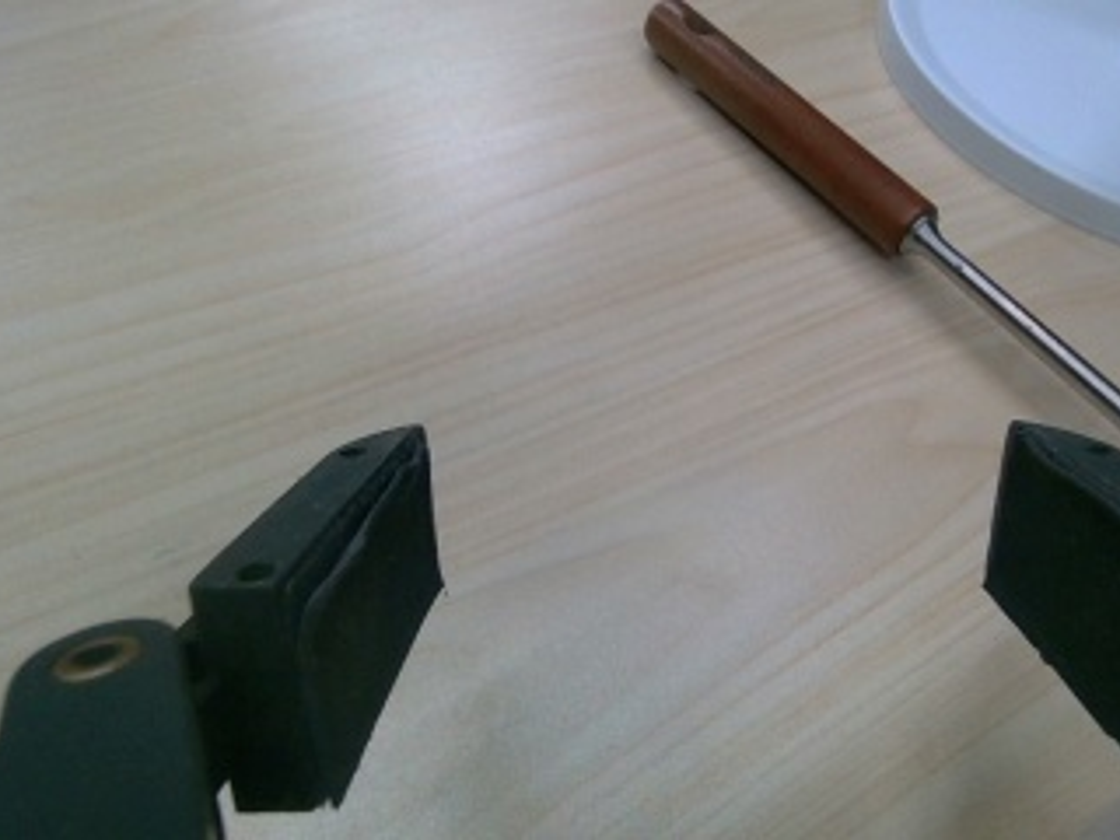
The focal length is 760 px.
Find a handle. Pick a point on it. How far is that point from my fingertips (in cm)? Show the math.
Where the fingertips would meet: pixel (710, 464), depth ~ 11.2 cm
Handle: pixel (880, 201), depth ~ 20.5 cm
Forward = object depth - fingertip depth = 20.5 - 11.2 = 9.3 cm
Right of the fingertips ~ 5.5 cm
Down from the fingertips ~ -6.6 cm
Straight-line distance = sqrt(forward**2 + right**2 + down**2) = sqrt(9.3**2 + 5.5**2 + (-6.6)**2) = 12.7 cm
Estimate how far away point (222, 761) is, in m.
0.067
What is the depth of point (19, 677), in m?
0.060
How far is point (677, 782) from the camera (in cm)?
13.8
